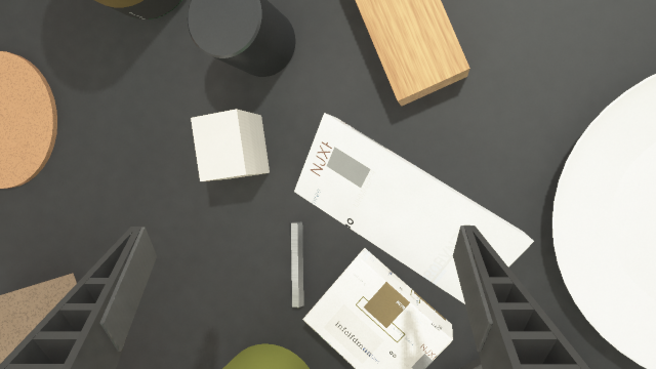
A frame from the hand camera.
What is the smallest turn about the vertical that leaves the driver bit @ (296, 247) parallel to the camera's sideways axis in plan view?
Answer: approx. 89°
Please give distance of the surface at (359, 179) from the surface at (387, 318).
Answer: approx. 8.0 cm
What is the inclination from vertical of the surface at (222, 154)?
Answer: approx. 90°
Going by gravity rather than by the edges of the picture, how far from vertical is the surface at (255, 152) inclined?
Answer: approx. 0°
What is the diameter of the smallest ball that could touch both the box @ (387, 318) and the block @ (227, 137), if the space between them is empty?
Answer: approx. 7.8 cm
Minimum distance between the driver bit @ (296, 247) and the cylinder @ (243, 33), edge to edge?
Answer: approx. 9.4 cm
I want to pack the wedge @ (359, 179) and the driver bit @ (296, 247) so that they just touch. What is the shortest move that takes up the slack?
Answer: approx. 1.4 cm
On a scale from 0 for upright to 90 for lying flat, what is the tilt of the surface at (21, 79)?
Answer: approx. 90°
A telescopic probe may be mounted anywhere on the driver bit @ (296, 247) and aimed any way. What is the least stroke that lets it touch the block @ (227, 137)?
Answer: approx. 3.5 cm
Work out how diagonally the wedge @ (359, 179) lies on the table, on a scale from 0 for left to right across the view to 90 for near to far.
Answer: approx. 31°
